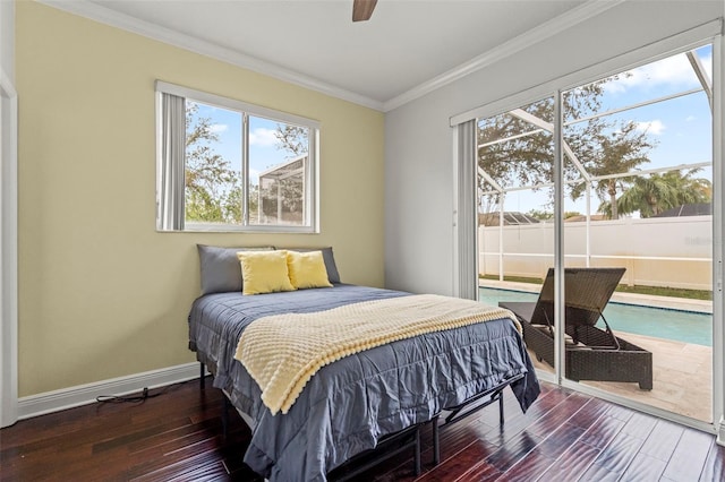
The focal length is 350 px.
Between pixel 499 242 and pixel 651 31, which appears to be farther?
pixel 499 242

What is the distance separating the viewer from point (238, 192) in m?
3.31

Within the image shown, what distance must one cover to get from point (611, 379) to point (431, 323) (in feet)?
5.68

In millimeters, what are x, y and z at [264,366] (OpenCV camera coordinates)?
(-416, 531, 1473)

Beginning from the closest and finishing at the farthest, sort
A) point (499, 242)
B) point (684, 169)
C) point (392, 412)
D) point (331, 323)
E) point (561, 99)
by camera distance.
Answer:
1. point (392, 412)
2. point (331, 323)
3. point (684, 169)
4. point (561, 99)
5. point (499, 242)

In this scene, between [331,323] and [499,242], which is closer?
[331,323]

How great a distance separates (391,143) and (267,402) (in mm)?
3573

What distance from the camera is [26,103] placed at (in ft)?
7.53

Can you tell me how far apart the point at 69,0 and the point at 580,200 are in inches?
157

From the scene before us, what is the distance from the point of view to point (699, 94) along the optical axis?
2.15m

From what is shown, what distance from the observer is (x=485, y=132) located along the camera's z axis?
11.1 feet

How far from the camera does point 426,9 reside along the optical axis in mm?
2572

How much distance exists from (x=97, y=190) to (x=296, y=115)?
1.89 meters

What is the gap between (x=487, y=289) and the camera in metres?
3.42

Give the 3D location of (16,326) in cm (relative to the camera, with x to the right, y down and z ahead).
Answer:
(-219, 54, 220)

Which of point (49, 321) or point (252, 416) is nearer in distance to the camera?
point (252, 416)

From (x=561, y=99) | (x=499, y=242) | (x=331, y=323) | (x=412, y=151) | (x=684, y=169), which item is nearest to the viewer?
(x=331, y=323)

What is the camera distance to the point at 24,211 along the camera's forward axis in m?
2.29

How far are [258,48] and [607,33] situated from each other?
2.73m

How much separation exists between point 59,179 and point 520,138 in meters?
3.65

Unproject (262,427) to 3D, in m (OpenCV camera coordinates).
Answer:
(-0.39, 0.73, 1.36)

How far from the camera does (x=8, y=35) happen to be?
218cm

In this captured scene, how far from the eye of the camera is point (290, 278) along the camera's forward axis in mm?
3055
